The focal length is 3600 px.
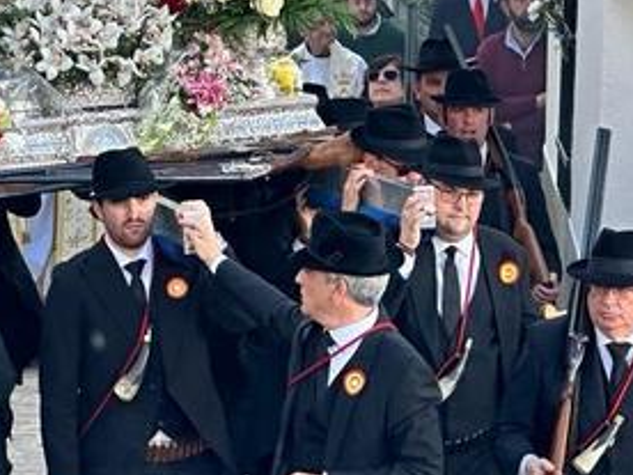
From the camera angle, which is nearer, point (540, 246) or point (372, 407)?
point (372, 407)

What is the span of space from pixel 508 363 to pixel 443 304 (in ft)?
0.87

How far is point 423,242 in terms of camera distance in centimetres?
1110

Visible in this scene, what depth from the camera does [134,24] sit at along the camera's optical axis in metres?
13.2

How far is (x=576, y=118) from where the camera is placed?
14.0 metres

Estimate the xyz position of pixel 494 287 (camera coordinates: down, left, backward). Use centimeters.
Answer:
(15, -54, -1107)

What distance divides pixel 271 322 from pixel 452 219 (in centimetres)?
72

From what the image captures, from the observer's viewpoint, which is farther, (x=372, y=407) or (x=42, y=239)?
(x=42, y=239)

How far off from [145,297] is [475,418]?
107 cm

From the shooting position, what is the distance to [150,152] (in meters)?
13.0

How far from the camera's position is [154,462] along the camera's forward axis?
10.9 m

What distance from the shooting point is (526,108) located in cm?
1626

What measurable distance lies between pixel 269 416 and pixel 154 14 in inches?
106

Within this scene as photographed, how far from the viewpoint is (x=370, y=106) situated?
13.6 meters

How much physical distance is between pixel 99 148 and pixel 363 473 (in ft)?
10.7

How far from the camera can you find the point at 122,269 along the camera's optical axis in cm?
1088

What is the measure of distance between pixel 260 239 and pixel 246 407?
75.9 inches

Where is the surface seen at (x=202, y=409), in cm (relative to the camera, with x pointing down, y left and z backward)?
(52, 34, -1089)

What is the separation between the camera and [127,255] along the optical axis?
10.9m

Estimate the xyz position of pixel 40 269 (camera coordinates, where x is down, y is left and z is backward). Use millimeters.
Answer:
(124, 1059, -13804)

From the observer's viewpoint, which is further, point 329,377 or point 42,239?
point 42,239
